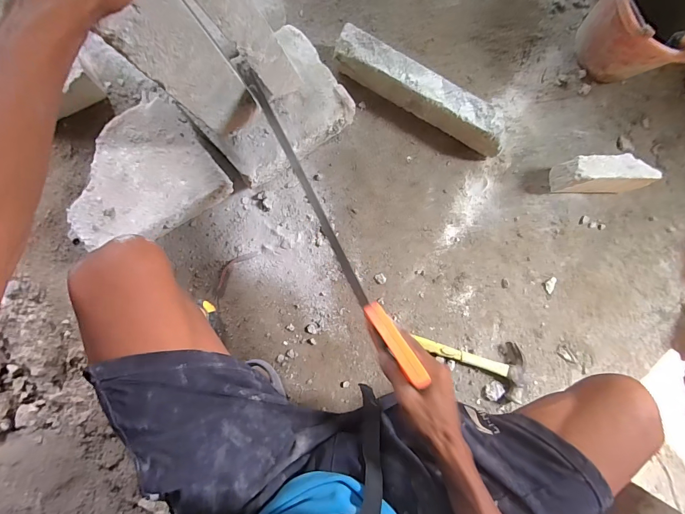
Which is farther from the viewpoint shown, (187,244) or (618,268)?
(618,268)

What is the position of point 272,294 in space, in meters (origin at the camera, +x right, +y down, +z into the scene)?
(-0.141, 0.075, 0.662)

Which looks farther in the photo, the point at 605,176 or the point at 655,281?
the point at 655,281

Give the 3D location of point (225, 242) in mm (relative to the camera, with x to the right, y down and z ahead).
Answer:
(-234, -30, 659)

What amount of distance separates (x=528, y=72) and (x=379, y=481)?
0.856 metres

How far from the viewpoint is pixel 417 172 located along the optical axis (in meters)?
0.713

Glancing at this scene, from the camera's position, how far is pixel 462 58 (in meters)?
0.731

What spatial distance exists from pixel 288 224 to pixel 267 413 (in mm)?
369

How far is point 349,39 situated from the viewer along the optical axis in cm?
62.9

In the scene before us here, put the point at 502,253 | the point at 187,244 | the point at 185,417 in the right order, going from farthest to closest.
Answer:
the point at 502,253, the point at 187,244, the point at 185,417

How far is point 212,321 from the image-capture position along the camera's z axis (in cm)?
61.3

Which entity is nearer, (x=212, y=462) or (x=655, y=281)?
(x=212, y=462)

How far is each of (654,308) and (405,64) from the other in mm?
770

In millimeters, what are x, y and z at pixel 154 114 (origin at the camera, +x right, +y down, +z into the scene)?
(-334, -253, 588)

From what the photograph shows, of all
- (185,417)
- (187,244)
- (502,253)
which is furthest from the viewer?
(502,253)

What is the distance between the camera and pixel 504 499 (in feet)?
1.302

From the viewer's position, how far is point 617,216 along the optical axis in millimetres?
761

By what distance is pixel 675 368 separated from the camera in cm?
74.5

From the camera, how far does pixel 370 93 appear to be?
70.9 centimetres

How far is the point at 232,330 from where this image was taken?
25.55 inches

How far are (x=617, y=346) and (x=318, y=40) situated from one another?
94.0 centimetres

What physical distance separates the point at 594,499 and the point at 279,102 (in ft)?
2.392

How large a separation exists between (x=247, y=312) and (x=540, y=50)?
86.3 centimetres
